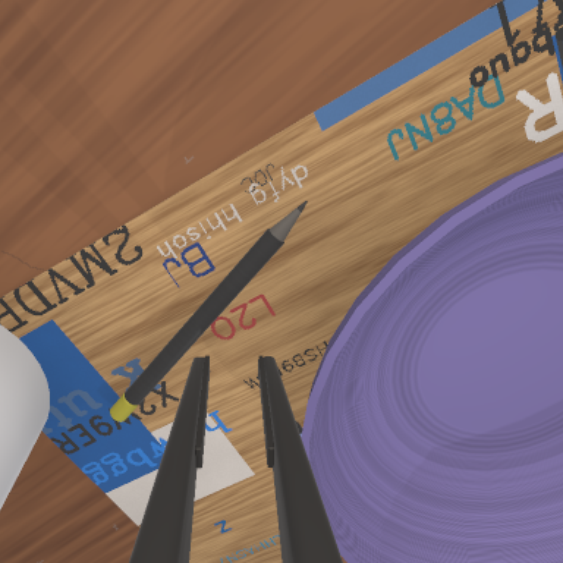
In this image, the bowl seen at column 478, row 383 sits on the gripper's right.
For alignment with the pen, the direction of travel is left.
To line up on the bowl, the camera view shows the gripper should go down.
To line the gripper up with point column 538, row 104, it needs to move 103 mm right.
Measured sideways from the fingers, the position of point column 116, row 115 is 39 mm left.
